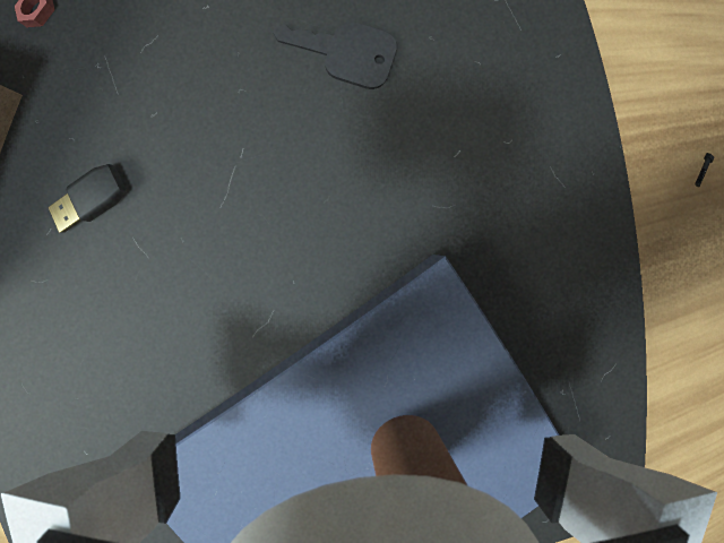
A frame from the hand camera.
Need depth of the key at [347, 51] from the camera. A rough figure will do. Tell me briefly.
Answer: About 18 centimetres from the camera.
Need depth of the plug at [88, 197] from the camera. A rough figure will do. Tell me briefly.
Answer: About 17 centimetres from the camera.
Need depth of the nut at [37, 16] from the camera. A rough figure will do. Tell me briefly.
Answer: About 16 centimetres from the camera.
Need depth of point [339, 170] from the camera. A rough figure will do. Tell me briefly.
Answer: About 19 centimetres from the camera.
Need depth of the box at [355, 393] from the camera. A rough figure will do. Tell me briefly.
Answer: About 17 centimetres from the camera.
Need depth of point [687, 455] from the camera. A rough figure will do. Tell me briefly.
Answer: About 21 centimetres from the camera.
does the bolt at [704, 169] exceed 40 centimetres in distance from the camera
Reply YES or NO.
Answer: NO
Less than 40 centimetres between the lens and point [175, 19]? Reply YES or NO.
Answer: YES
